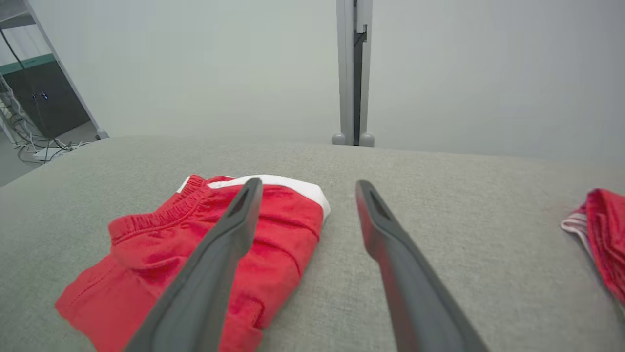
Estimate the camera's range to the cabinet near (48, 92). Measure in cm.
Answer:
The depth is 175.7 cm.
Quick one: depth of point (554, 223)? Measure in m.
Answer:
About 0.207 m from the camera.
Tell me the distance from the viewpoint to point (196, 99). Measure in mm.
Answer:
It's 742 mm away.
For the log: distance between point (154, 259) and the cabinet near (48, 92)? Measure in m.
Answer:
Roughly 2.591 m.
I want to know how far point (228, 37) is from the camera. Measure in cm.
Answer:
60.5 cm.
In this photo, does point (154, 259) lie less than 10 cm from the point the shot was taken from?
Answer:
No.
